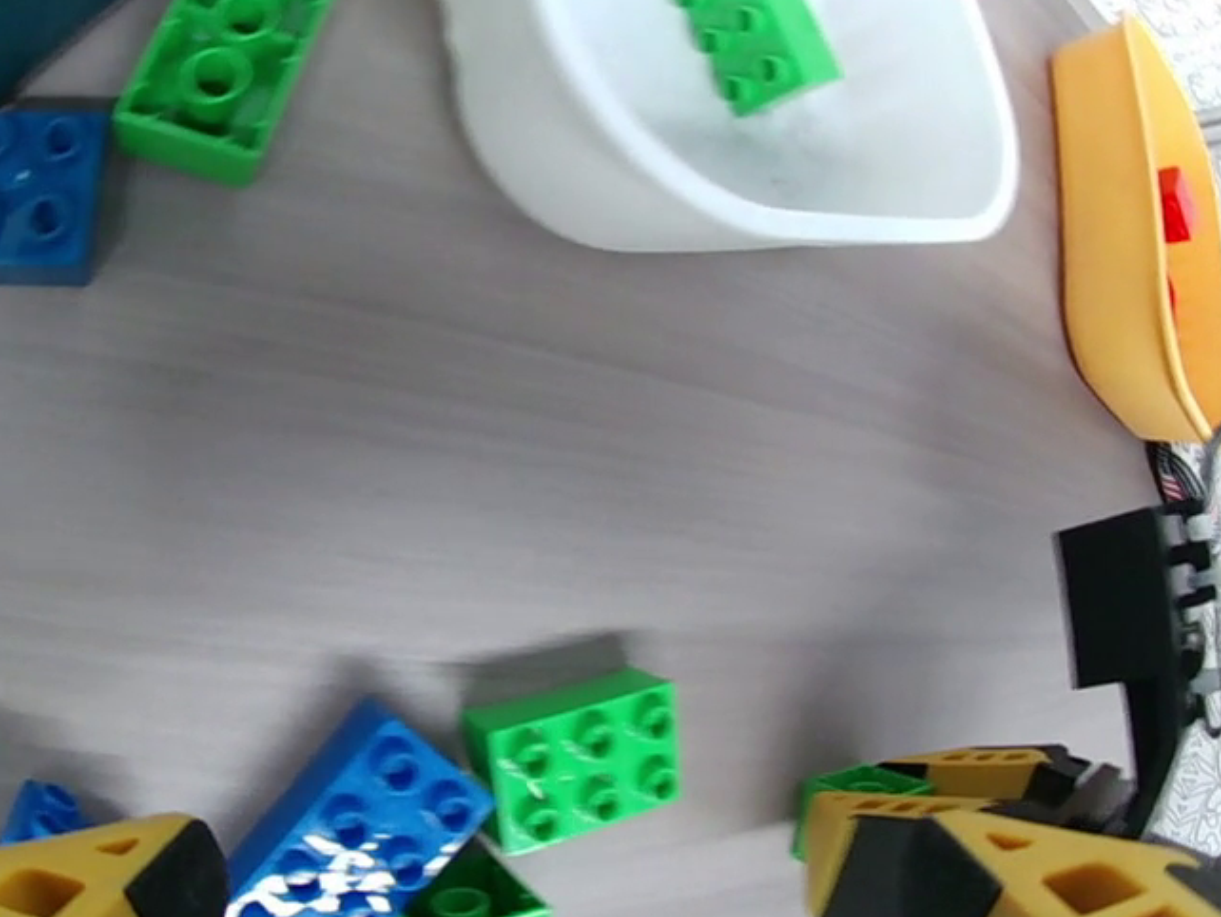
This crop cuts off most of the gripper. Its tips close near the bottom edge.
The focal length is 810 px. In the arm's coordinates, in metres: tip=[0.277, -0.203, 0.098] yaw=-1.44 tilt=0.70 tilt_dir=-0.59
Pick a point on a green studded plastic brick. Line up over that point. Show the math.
Green studded plastic brick: pixel (581, 754)
Spot straight below the gripper: (372, 752)
Error right in the image ≈ 0.047 m
Error up in the image ≈ -0.005 m
Image right, in the arm's axes = (cos(yaw), sin(yaw)) = (cos(-1.44), sin(-1.44)) = (0.130, -0.991)
Image up, in the arm's axes = (-sin(yaw), cos(yaw)) = (0.991, 0.130)
Move = error right * image right + error up * image up = 0.047 * (0.130, -0.991) + (-0.005) * (0.991, 0.130) = (0.001, -0.047) m
New position = tip + move = (0.277, -0.203) + (0.001, -0.047) = (0.278, -0.250) m
Distance to move = sqrt(0.001^2 + (-0.047)^2) = 0.047 m
Lined up before the move (within 0.02 m)? 0.047 >= 0.02, so no
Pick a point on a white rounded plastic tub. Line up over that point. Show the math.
White rounded plastic tub: pixel (894, 185)
Spot straight below the gripper: (372, 752)
Error right in the image ≈ 0.154 m
Error up in the image ≈ 0.149 m
Image right, in the arm's axes = (cos(yaw), sin(yaw)) = (cos(-1.44), sin(-1.44)) = (0.130, -0.991)
Image up, in the arm's axes = (-sin(yaw), cos(yaw)) = (0.991, 0.130)
Move = error right * image right + error up * image up = 0.154 * (0.130, -0.991) + 0.149 * (0.991, 0.130) = (0.168, -0.133) m
New position = tip + move = (0.277, -0.203) + (0.168, -0.133) = (0.445, -0.336) m
Distance to move = sqrt(0.168^2 + (-0.133)^2) = 0.214 m
Lined up before the move (within 0.02 m)? 0.214 >= 0.02, so no
